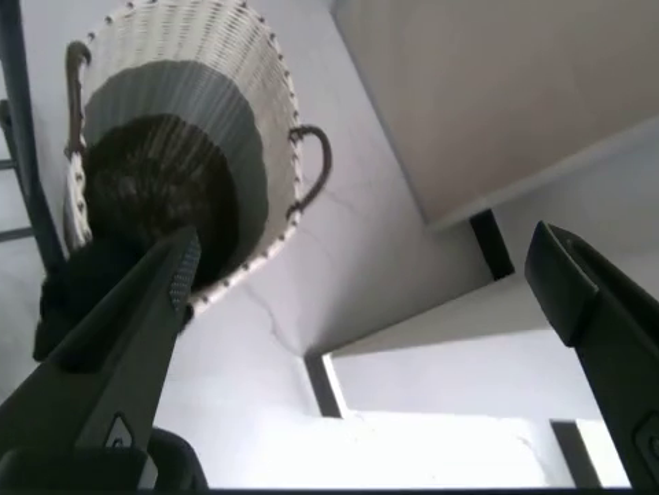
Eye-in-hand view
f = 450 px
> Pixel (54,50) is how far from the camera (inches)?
~38.4 in.
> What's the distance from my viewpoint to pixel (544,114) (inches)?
~43.5 in.
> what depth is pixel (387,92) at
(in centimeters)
~138.9 cm.
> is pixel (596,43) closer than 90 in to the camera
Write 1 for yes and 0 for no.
1
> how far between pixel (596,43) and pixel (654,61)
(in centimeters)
~12.2 cm.
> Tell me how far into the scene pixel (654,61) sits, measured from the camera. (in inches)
~36.7 in.
